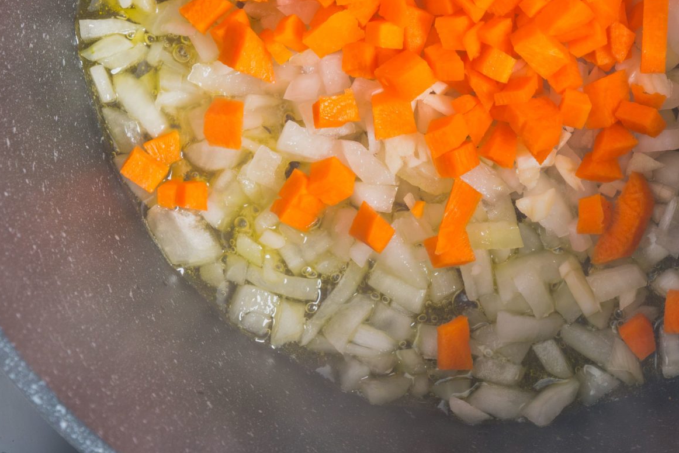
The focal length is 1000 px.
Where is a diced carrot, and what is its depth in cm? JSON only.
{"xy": [626, 222], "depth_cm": 22.5}
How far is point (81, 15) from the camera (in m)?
0.235
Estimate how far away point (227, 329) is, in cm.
23.0
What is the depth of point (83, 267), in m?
0.211
